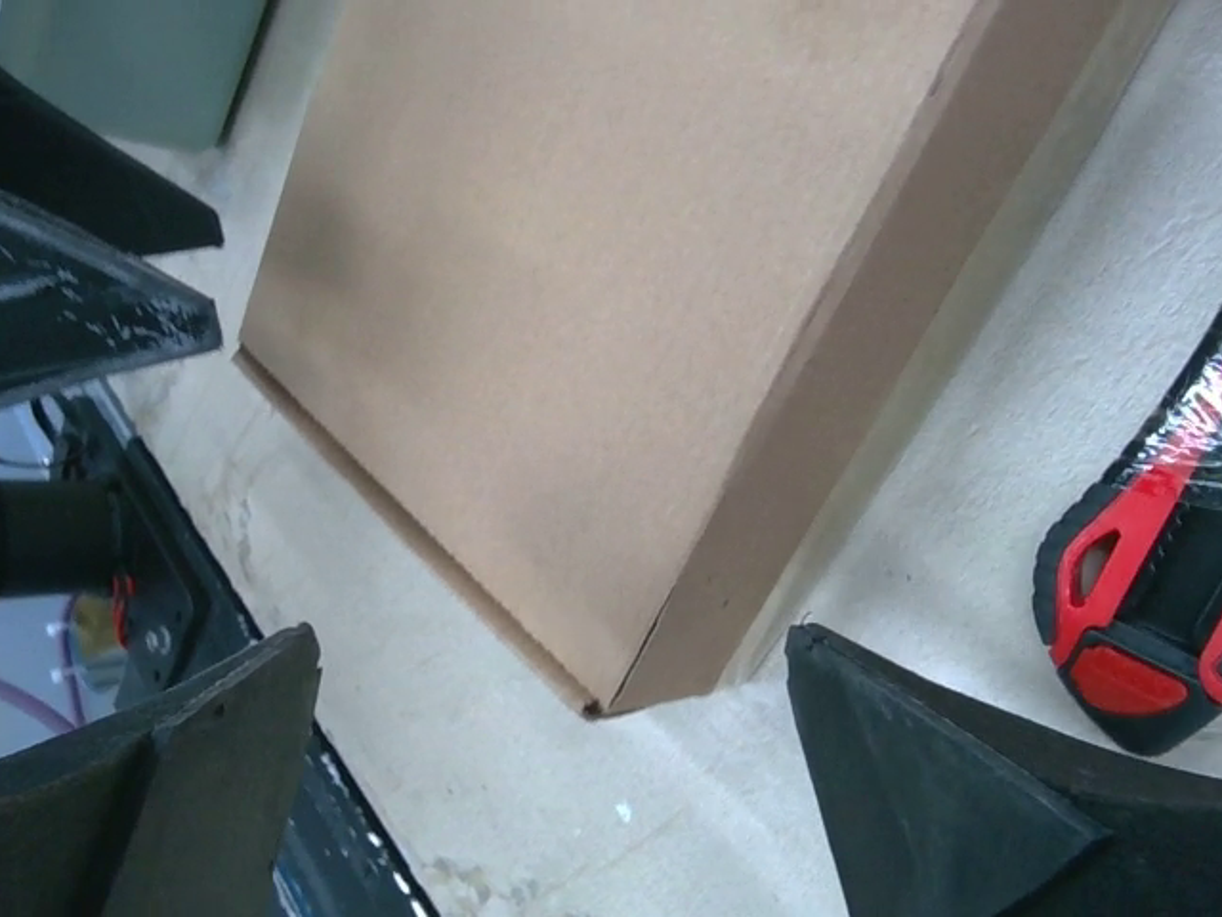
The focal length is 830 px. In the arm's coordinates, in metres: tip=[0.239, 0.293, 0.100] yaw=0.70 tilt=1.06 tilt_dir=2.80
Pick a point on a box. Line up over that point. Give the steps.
Box: pixel (657, 220)
Going straight down, the gripper lands at: (634, 604)
Offset right in the picture ~ 0.007 m
Offset up in the picture ~ 0.077 m
Picture right, in the arm's axes = (cos(yaw), sin(yaw)) = (cos(0.70), sin(0.70)) = (0.765, 0.644)
Picture up, in the arm's axes = (-sin(yaw), cos(yaw)) = (-0.644, 0.765)
Move = offset right * picture right + offset up * picture up = 0.007 * (0.765, 0.644) + 0.077 * (-0.644, 0.765) = (-0.044, 0.063) m
Target = tip + move = (0.239, 0.293) + (-0.044, 0.063) = (0.195, 0.356) m
Distance to move = sqrt((-0.044)**2 + 0.063**2) = 0.077 m
Already lined up (within 0.02 m)? 0.077 >= 0.02, so no
